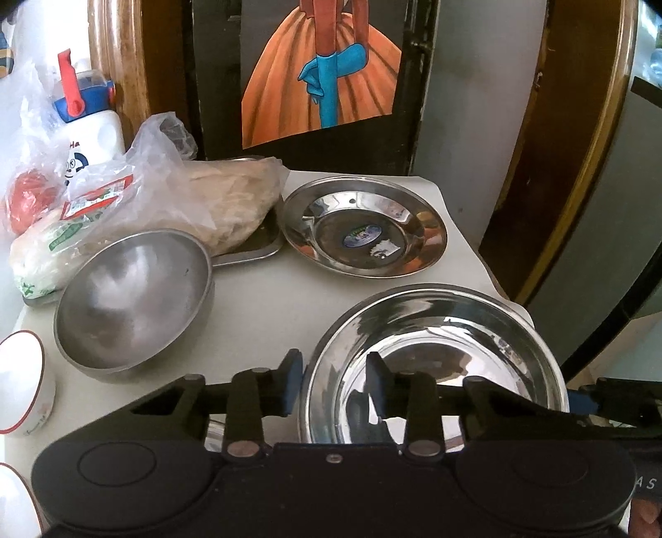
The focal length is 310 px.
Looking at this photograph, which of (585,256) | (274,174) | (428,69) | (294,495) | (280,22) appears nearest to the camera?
(294,495)

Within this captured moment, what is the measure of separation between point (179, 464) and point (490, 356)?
0.18m

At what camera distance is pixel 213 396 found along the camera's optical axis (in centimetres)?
8.7

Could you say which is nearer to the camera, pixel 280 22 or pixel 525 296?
pixel 280 22

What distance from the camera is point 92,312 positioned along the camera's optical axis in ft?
0.56

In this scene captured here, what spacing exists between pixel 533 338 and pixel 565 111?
0.71 metres

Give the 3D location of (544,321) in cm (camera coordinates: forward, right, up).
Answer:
(77.3, 63.6, -10.8)

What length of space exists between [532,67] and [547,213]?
18.97 inches

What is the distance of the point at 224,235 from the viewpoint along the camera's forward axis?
243 millimetres

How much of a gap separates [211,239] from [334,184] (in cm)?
15.1

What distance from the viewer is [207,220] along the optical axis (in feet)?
0.77

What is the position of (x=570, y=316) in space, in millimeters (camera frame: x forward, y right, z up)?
(672, 660, -86)

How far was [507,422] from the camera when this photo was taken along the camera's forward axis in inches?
2.49

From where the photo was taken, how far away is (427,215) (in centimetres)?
30.4

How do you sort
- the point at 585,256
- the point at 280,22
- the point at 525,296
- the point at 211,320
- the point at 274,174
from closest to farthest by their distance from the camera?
the point at 211,320 → the point at 274,174 → the point at 280,22 → the point at 585,256 → the point at 525,296

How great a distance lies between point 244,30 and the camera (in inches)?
17.65

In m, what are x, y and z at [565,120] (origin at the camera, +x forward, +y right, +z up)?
(0.509, 0.563, 0.399)

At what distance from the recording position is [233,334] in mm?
213

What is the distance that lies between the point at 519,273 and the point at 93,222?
0.98 meters

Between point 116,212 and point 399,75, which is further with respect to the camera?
point 399,75

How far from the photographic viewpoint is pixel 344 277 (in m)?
0.26

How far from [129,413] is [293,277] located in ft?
0.65

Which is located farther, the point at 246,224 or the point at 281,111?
the point at 281,111
